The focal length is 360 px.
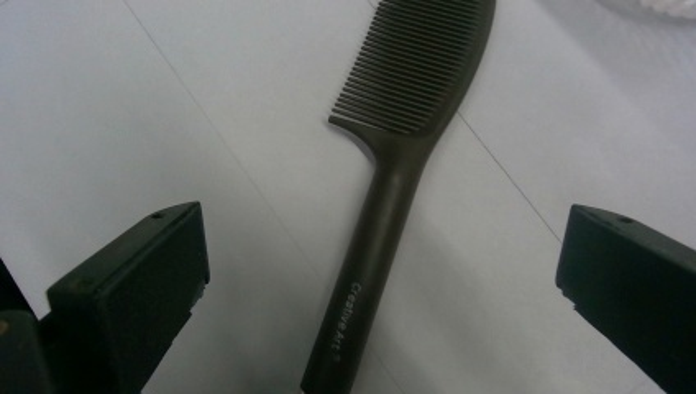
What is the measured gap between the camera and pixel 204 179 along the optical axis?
157 mm

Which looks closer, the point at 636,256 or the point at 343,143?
the point at 636,256

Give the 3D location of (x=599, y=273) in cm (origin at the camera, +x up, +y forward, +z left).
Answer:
(-1.7, 8.0, -5.7)

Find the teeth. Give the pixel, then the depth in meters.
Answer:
[411,66], 0.155 meters

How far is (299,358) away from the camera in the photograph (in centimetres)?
14.9

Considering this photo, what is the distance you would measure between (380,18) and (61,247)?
17.4 cm

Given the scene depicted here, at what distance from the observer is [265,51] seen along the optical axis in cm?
16.2

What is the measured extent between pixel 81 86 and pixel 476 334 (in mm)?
207

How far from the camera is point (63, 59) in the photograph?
0.535ft

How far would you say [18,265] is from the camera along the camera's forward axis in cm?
15.4

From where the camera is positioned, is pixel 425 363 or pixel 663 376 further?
pixel 425 363

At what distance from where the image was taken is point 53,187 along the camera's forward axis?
157 millimetres

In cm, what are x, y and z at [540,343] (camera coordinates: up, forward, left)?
(-6.2, 14.8, -8.1)

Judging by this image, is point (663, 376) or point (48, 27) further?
point (48, 27)

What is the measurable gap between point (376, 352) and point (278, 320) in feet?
0.14

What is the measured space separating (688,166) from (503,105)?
8.4cm

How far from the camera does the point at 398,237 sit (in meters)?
0.14

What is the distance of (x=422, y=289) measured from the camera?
151 millimetres
